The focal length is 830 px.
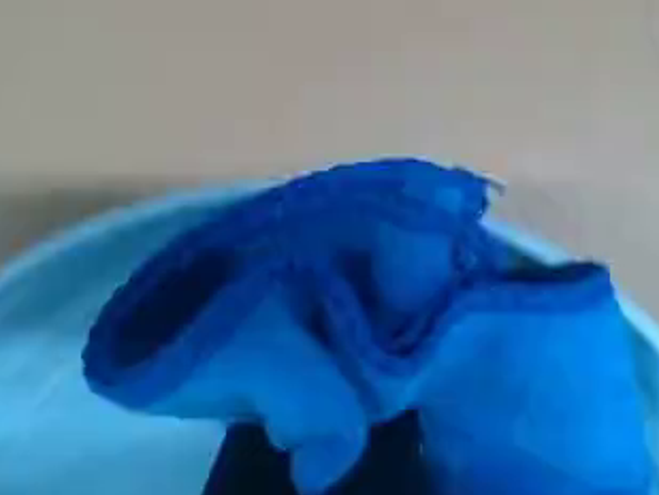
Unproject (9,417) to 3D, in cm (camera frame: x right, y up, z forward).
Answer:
(-6.3, -3.3, 16.9)

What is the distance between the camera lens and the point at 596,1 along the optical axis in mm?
176

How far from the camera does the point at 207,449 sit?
0.17 meters

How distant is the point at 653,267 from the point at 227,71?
4.02 inches

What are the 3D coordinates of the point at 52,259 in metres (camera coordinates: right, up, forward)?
(-0.050, -0.002, 0.154)

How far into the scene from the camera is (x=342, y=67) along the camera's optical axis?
0.18m

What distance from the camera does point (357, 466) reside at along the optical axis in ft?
0.41

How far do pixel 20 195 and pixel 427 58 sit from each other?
93 millimetres

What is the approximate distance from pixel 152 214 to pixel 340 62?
0.05 metres

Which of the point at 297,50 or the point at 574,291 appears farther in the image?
the point at 297,50

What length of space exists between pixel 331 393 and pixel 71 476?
0.247ft

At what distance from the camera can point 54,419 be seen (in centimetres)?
17.2

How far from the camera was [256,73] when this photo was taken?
17.9 centimetres

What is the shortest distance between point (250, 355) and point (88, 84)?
8.3cm

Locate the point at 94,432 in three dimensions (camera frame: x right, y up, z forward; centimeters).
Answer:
(-4.8, -3.8, 17.4)

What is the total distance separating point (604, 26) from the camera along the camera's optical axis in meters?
0.18

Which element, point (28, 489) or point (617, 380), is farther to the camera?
point (28, 489)

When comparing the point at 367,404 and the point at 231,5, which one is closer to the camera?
the point at 367,404

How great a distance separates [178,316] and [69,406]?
4.6 cm

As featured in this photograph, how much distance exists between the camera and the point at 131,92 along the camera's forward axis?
0.589 feet

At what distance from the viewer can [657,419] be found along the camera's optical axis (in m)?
0.16
